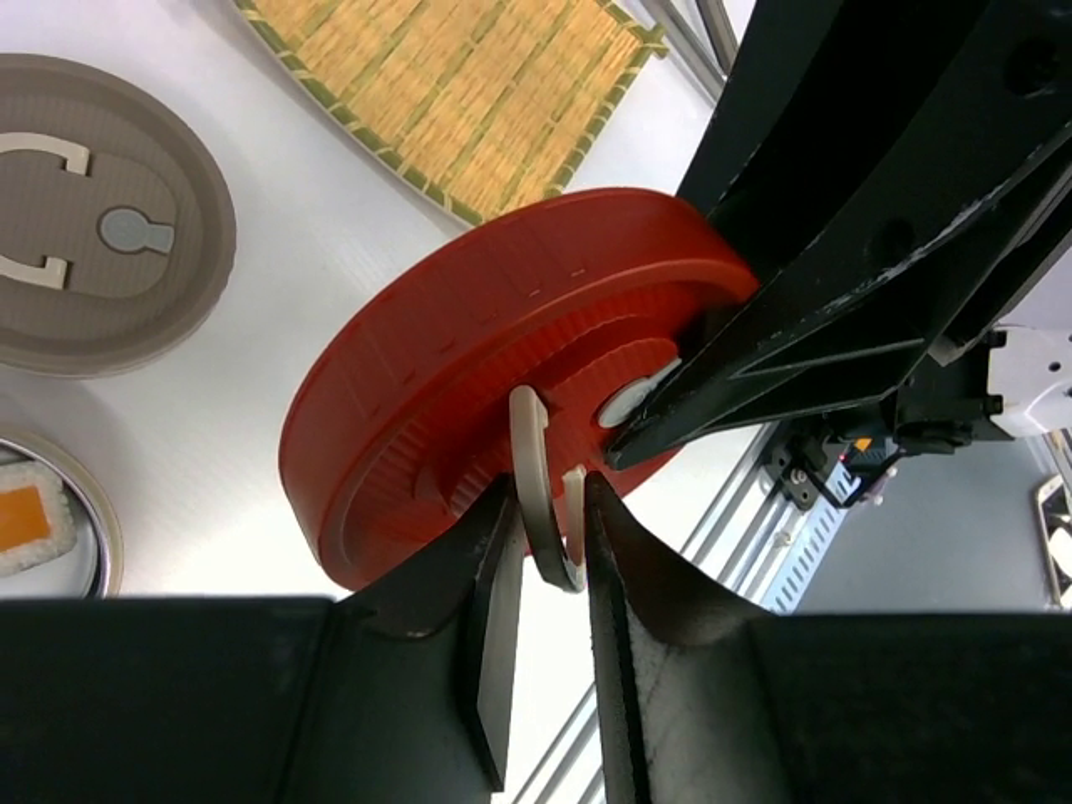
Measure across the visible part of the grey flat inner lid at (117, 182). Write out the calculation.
Physical size ≈ 11.1 cm
Opposite edges: (117, 79), (117, 371)
Size in the image = 371 - 79 = 292 px
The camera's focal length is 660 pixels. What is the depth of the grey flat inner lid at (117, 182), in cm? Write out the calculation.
Distance = focal length · physical size / size in the image = 660 · 11.1 / 292 = 25.1 cm
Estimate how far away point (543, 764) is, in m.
0.407
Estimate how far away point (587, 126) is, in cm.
43.9
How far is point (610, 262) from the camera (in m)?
0.105
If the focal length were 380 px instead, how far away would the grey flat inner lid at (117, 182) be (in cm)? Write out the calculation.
Distance = focal length · physical size / size in the image = 380 · 11.1 / 292 = 14.4 cm
